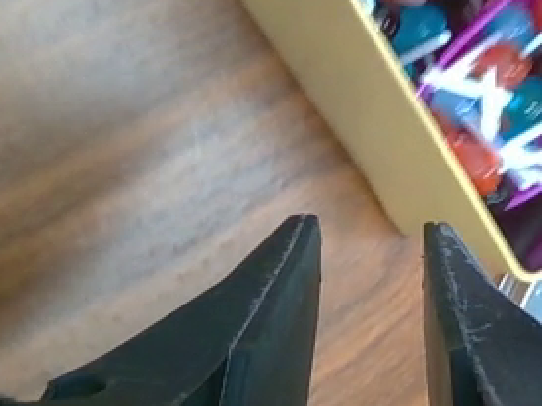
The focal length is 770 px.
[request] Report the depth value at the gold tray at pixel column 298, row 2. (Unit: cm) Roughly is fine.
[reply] 18 cm
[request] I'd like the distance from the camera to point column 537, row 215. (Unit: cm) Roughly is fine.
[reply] 22 cm
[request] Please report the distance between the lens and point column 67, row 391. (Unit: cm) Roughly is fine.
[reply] 8 cm
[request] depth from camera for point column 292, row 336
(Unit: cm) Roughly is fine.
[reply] 12 cm
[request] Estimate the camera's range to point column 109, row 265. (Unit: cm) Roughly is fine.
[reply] 20 cm
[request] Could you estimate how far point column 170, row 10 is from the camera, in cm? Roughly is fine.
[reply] 19 cm
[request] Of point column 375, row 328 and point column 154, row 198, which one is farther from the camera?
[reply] Point column 375, row 328
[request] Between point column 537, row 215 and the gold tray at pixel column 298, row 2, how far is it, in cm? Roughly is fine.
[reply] 10 cm
